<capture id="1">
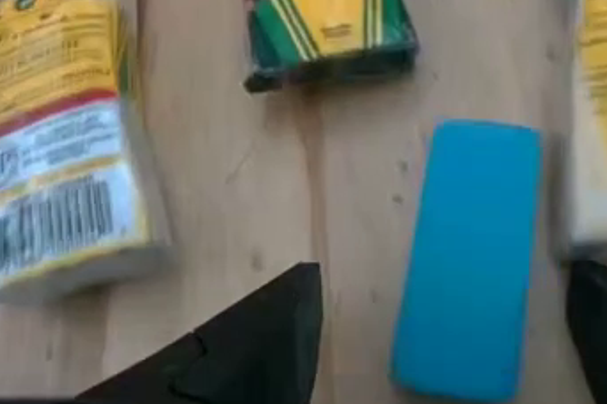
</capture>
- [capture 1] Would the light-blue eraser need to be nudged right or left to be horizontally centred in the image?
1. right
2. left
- 2.
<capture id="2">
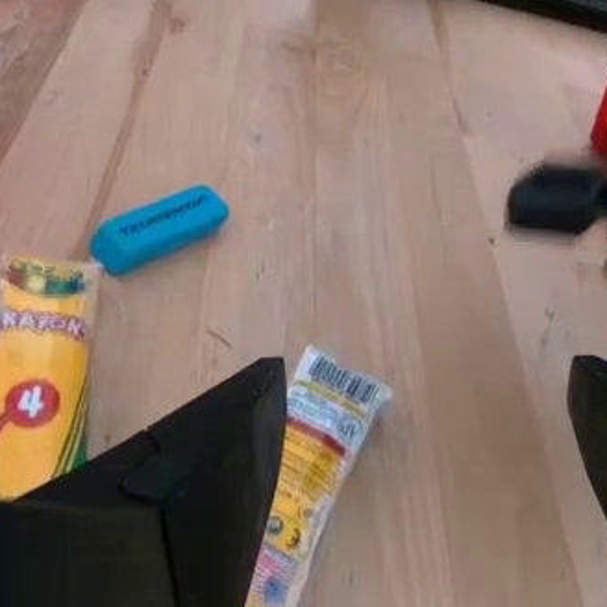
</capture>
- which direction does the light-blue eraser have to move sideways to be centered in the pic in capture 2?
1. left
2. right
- 2.
